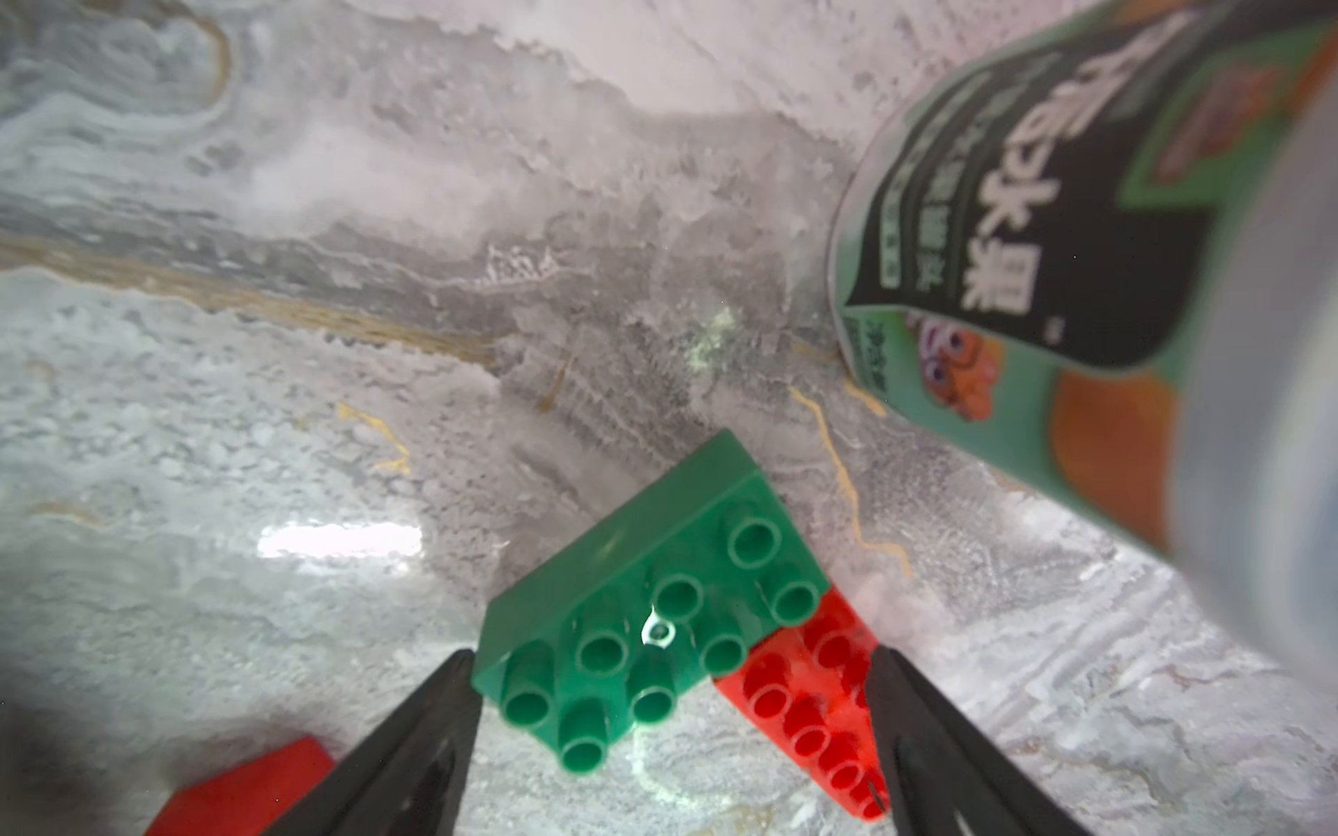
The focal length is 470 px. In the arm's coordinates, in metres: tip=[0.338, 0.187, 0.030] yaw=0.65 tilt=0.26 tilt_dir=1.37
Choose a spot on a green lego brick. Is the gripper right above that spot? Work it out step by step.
Green lego brick: at (652, 614)
Where the gripper would land: (672, 677)
Offset right in the image ≈ -0.005 m
Offset up in the image ≈ 0.016 m
Image right, in the arm's axes = (cos(yaw), sin(yaw)) = (cos(0.65), sin(0.65)) = (0.796, 0.605)
Image up, in the arm's axes = (-sin(yaw), cos(yaw)) = (-0.605, 0.796)
Move = offset right · image right + offset up · image up = -0.005 · (0.796, 0.605) + 0.016 · (-0.605, 0.796) = (-0.014, 0.010) m
New position = tip + move = (0.338, 0.187) + (-0.014, 0.010) = (0.324, 0.197) m
Distance to move = √((-0.014)² + 0.010²) = 0.017 m
Lined up (within 0.02 m)? 0.017 < 0.02, so yes
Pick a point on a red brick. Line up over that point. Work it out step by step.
Red brick: at (804, 696)
Where the gripper would land: (672, 677)
Offset right in the image ≈ 0.033 m
Offset up in the image ≈ -0.019 m
Image right, in the arm's axes = (cos(yaw), sin(yaw)) = (cos(0.65), sin(0.65)) = (0.796, 0.605)
Image up, in the arm's axes = (-sin(yaw), cos(yaw)) = (-0.605, 0.796)
Move = offset right · image right + offset up · image up = 0.033 · (0.796, 0.605) + (-0.019) · (-0.605, 0.796) = (0.038, 0.005) m
New position = tip + move = (0.338, 0.187) + (0.038, 0.005) = (0.376, 0.192) m
Distance to move = √(0.038² + 0.005²) = 0.038 m
Lined up to begin with (within 0.02 m)? 0.038 ≥ 0.02, so no
